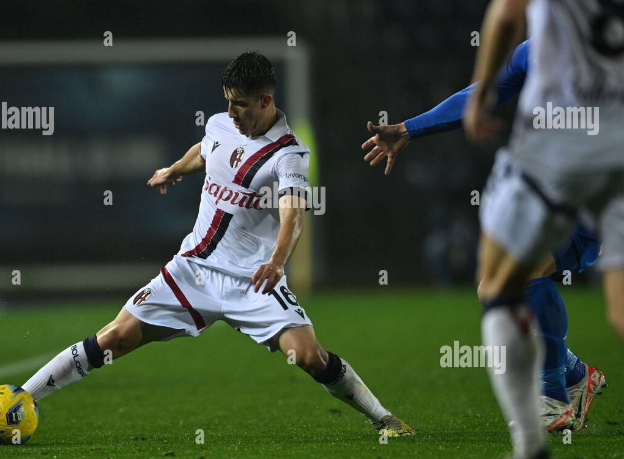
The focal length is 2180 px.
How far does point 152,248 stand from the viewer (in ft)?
123

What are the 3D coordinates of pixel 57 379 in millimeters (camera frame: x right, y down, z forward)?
(-1196, 704, 10264)

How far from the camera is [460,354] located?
18.6 m

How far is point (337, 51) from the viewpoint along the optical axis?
155 ft

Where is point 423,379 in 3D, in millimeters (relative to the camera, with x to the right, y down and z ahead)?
(792, 1071, 15587)

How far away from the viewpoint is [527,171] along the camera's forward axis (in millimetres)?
6729

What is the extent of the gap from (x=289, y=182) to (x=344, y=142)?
116 ft

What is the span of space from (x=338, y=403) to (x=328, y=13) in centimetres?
3528

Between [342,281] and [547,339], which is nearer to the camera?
[547,339]

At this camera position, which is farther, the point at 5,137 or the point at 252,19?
the point at 252,19

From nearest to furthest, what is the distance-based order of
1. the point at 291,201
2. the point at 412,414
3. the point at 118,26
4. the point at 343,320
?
the point at 291,201 → the point at 412,414 → the point at 343,320 → the point at 118,26

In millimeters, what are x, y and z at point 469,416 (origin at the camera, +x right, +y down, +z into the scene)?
(846, 1004, 11744)

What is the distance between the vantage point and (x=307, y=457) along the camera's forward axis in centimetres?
896

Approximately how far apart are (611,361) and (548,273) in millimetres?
7071

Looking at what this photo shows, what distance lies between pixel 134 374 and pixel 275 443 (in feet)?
24.7

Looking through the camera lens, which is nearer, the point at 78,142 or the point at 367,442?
the point at 367,442

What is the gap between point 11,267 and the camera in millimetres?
37425

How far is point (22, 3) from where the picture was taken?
46.5 m

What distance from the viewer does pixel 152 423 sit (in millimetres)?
11447

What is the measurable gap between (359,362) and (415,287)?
24178 millimetres

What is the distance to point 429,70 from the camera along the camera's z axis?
4615cm

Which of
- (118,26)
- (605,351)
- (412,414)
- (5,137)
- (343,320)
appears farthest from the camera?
(118,26)

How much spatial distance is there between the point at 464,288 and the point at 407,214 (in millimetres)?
5294
